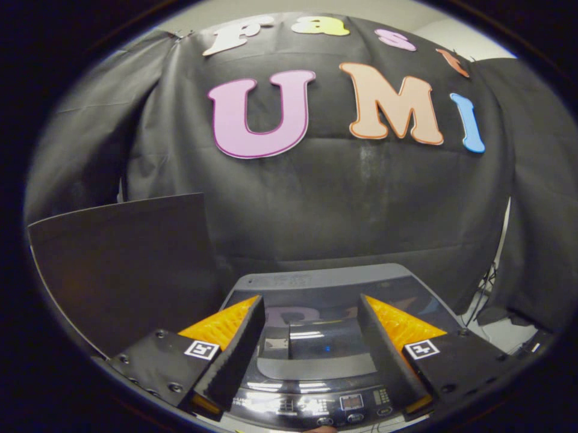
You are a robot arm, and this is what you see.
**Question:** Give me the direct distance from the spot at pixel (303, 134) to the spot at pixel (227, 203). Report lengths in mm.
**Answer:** about 176 millimetres

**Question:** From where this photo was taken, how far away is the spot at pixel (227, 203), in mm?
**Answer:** about 323 millimetres

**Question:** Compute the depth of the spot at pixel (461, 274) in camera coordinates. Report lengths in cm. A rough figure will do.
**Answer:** about 31 centimetres

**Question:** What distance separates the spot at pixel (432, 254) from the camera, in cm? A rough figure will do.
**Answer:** about 30 centimetres

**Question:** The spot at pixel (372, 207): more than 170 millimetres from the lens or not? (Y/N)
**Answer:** Y

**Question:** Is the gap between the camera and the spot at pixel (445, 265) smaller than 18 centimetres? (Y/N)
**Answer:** N

